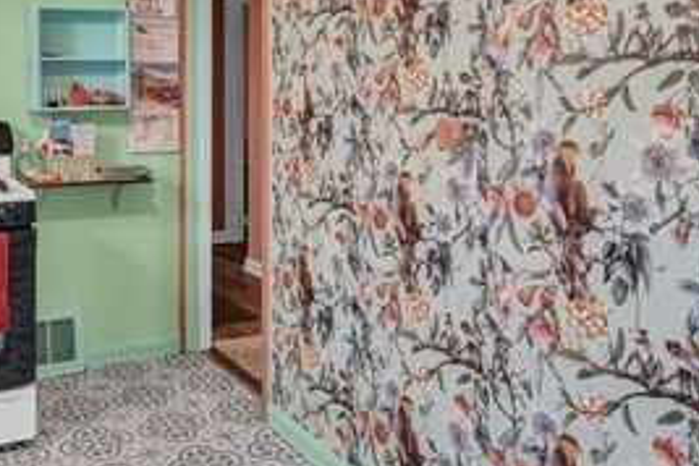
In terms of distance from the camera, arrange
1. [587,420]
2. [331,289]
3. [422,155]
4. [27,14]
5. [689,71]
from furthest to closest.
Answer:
[27,14] > [331,289] > [422,155] > [587,420] > [689,71]

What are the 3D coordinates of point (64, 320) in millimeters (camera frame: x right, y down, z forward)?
(-1309, 396, 3333)

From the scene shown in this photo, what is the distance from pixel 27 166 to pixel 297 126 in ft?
4.33

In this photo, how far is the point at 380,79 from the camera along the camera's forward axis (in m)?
2.20

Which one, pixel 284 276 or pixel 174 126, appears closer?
pixel 284 276

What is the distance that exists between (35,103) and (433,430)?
2.10 meters

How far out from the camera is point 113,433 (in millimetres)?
2820

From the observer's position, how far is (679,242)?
4.96 ft

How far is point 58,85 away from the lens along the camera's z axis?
320 centimetres

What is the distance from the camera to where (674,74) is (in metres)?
1.47

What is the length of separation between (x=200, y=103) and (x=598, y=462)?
241cm

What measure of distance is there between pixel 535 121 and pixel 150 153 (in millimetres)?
2189

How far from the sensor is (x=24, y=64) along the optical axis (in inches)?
120

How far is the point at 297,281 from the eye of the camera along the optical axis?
9.01 feet

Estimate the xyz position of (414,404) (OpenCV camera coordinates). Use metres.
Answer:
(0.16, 0.46, 2.23)

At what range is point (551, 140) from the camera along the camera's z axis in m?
1.71

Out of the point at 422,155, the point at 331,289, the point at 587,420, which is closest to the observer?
the point at 587,420

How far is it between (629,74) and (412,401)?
1.11 meters

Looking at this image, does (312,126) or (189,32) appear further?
(189,32)

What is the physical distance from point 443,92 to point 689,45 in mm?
657

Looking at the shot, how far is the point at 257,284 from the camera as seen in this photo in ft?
16.0

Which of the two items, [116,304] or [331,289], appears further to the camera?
[116,304]

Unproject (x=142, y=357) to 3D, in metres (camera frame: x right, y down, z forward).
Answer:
(-1.00, 0.58, 3.57)
